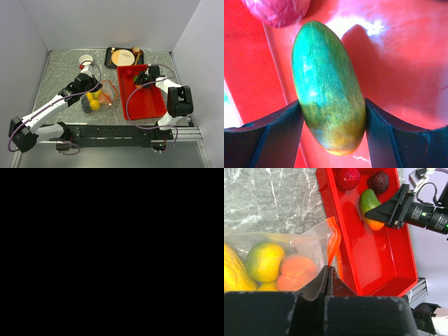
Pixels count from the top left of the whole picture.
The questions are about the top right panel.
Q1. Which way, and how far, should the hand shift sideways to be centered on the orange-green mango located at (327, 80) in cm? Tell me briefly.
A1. Should be 0.3 cm to the left.

